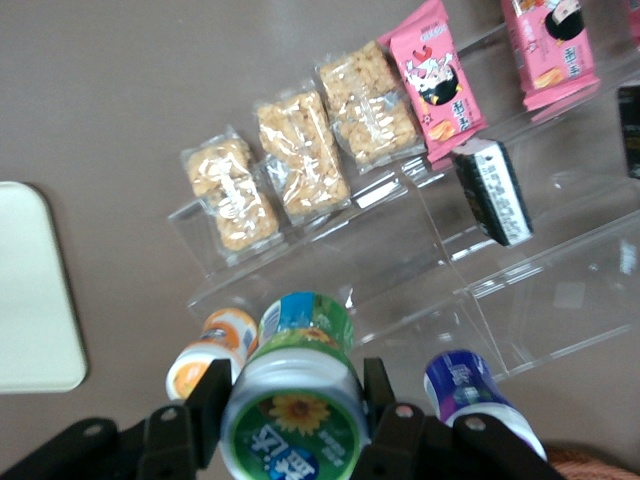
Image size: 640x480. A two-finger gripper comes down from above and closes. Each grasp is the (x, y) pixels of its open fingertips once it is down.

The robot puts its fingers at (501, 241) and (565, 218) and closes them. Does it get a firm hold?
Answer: No

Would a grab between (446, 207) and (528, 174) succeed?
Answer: Yes

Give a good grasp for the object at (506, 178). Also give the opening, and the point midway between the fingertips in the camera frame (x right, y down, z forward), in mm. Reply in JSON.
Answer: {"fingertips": [[455, 204], [519, 176]], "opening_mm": 51, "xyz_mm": [125, -38, 296]}

